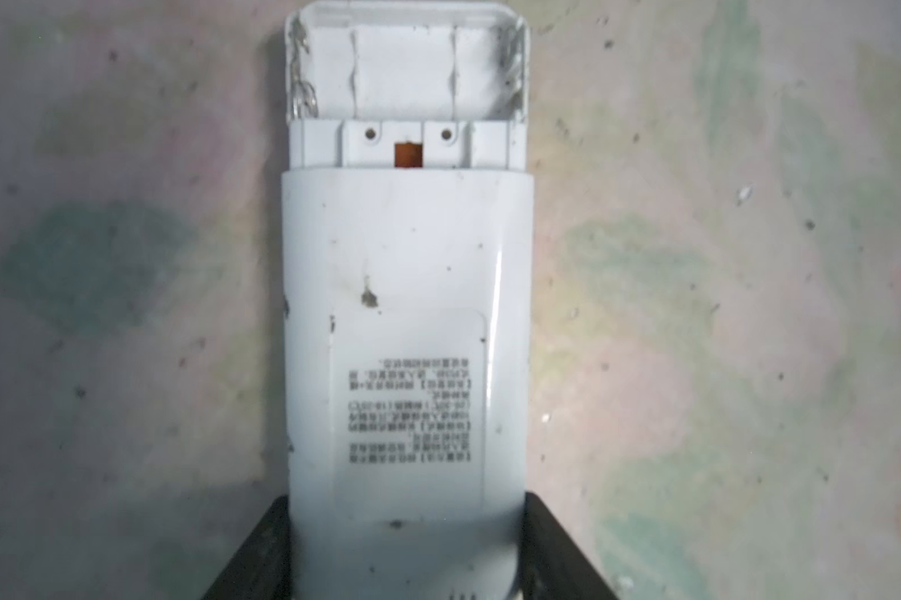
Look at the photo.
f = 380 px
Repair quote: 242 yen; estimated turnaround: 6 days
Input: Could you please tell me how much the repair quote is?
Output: The repair quote is 242 yen.
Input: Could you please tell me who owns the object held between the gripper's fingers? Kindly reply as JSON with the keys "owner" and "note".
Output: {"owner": null, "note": "The owner can't be determined from the photo."}
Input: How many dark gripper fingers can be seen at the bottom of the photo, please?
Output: Two gripper fingers
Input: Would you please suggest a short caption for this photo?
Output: Worn white device on a mottled surface
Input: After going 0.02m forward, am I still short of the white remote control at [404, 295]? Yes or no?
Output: No
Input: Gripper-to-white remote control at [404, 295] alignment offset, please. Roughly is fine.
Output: Shift it 0.00m to the right and 0.05m up.
